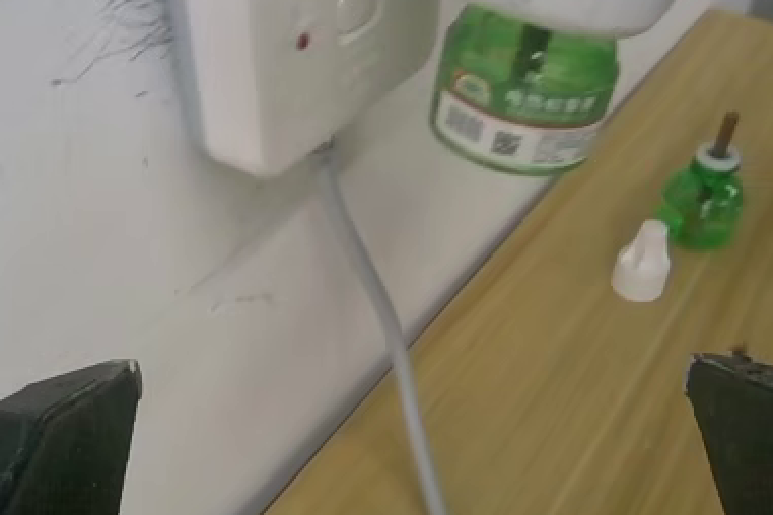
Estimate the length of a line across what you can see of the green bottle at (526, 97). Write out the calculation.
Real size ≈ 4.3 cm
Edges: (438, 75), (603, 117)
Size in the image = √((603 - 438)² + (117 - 75)²) = 170 px
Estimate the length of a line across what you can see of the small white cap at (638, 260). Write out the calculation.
Real size ≈ 2.4 cm
Edges: (617, 260), (668, 260)
Size in the image = 668 - 617 = 51 px
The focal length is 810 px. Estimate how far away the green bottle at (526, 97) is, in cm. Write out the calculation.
Distance = focal length · real size / size in the image = 810 · 4.3 / 170 = 20.5 cm
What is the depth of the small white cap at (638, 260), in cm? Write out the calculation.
Distance = focal length · real size / size in the image = 810 · 2.4 / 51 = 38.1 cm
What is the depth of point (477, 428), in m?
0.367
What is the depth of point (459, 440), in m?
0.363
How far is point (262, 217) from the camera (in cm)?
26.0
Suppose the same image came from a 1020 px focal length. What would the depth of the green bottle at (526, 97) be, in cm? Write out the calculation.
Distance = focal length · real size / size in the image = 1020 · 4.3 / 170 = 25.8 cm
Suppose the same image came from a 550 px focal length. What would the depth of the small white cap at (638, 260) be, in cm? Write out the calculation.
Distance = focal length · real size / size in the image = 550 · 2.4 / 51 = 25.9 cm
